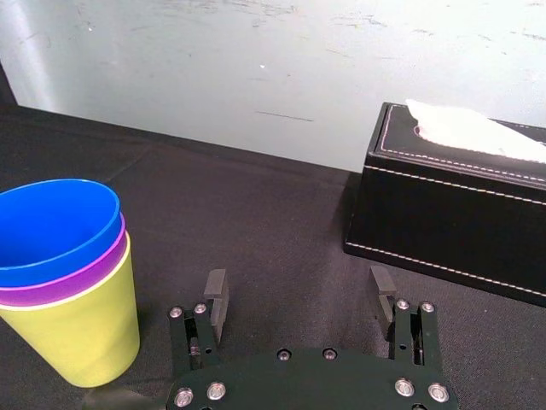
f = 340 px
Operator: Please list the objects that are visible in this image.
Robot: The image shows a stack of blue, purple and yellow cups, a black tissue box with a white tissue, and a two-fingered gripper.
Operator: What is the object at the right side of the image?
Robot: A black tissue box
Operator: How much is the distance from the spot at pixel 88,207 to the black tissue box at 453,214? Reply in plain English.
Robot: They're about 231 mm apart.
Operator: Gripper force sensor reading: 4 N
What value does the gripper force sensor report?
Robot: 4 N
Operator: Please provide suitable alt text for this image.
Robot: A robot gripper faces a dark surface with stacked colourful cups on one side and a tissue box on the other.
